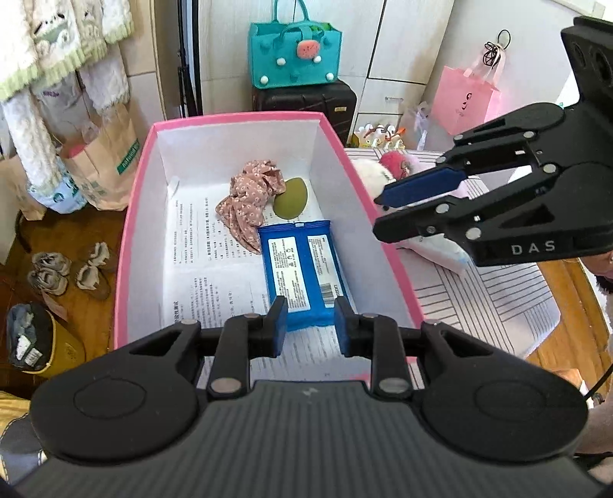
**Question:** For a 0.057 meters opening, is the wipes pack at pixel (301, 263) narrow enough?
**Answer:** No

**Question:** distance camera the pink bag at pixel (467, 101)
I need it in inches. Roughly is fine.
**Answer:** ~33 inches

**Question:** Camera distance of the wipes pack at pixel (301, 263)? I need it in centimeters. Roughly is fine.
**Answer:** ~29 centimeters

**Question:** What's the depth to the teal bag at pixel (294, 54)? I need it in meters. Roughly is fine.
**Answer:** ~0.73 meters

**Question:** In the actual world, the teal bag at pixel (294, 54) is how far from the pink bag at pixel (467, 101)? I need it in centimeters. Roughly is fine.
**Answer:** ~64 centimeters

